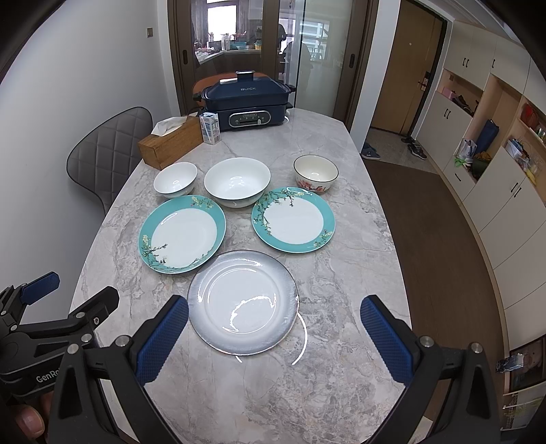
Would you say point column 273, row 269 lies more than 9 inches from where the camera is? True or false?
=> True.
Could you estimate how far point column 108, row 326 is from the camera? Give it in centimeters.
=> ~30.5 centimeters.
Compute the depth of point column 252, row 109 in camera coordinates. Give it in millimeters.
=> ~647 millimeters.
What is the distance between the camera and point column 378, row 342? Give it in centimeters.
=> ~8.5 centimeters.
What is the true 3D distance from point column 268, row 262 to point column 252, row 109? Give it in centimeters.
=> ~55.9 centimeters.
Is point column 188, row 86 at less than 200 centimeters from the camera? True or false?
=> True.
